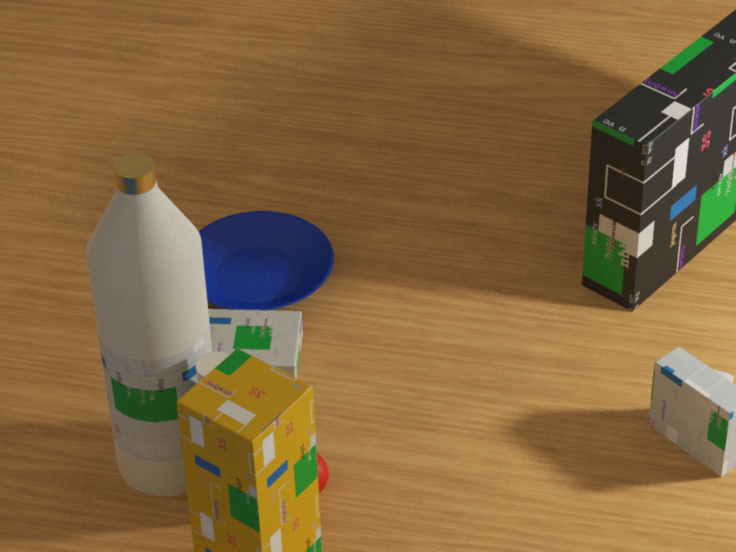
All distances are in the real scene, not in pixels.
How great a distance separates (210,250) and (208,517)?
43.0 centimetres

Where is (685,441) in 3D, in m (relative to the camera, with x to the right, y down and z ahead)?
(0.265, 0.138, 1.677)

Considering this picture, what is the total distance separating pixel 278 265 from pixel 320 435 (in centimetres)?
22.1

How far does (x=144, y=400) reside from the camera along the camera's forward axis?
158.8 centimetres

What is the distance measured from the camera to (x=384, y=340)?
5.891 ft

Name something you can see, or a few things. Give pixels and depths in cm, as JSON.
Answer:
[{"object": "plate", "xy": [264, 260], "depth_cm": 187.6}]

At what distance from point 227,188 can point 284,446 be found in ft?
1.853

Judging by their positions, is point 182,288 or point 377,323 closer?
point 182,288

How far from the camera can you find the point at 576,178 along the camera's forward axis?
196.5 cm

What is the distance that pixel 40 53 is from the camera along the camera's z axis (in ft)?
7.039

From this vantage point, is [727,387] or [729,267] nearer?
[727,387]

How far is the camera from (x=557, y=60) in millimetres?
2115

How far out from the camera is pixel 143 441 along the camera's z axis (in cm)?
162.0

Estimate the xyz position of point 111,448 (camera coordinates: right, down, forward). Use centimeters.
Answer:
(-21.7, 14.6, 170.2)

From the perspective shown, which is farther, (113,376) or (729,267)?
(729,267)

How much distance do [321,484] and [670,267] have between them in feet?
1.356

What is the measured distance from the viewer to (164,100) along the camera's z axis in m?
2.077

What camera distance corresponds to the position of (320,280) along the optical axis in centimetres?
182.8
